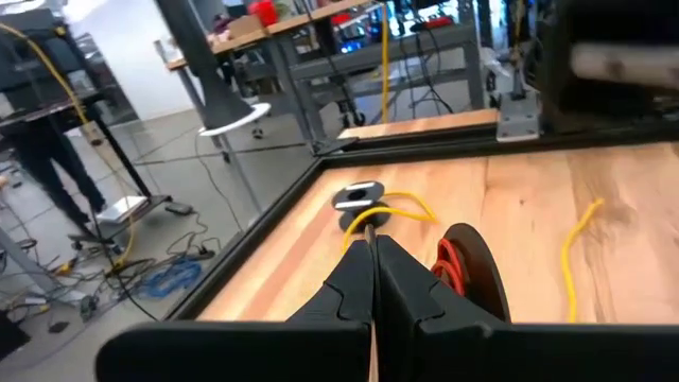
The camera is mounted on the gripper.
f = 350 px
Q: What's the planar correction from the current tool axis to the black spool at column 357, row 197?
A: Move 0.3 inches right and 3.8 inches down.
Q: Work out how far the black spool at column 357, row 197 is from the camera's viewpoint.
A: Its depth is about 17.2 inches.
